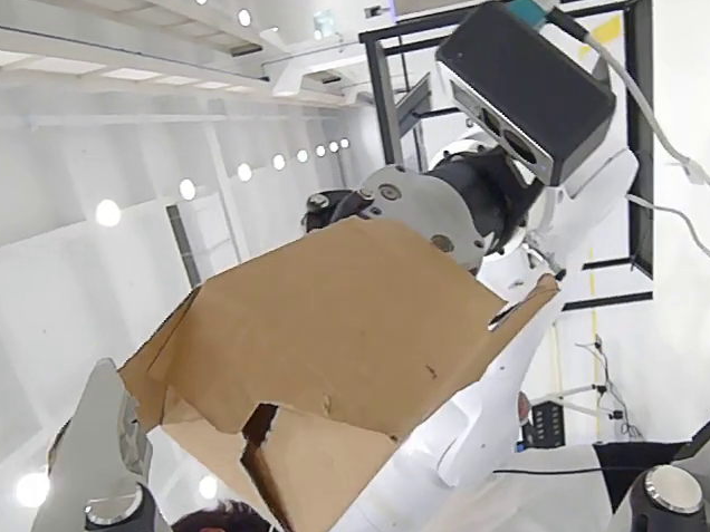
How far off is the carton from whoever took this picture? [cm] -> 17.6
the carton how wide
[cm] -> 8.2
